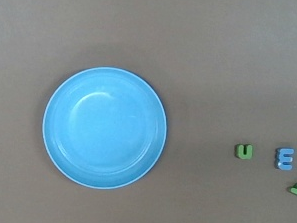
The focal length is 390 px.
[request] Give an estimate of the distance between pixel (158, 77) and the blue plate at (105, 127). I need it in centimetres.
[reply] 12.1 centimeters.
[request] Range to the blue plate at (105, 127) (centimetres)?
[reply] 64.4 centimeters.
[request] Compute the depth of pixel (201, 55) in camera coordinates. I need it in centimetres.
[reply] 65.5 centimeters.
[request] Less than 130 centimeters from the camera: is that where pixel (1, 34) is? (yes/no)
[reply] Yes.
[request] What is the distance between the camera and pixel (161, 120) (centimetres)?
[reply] 63.6 centimeters.
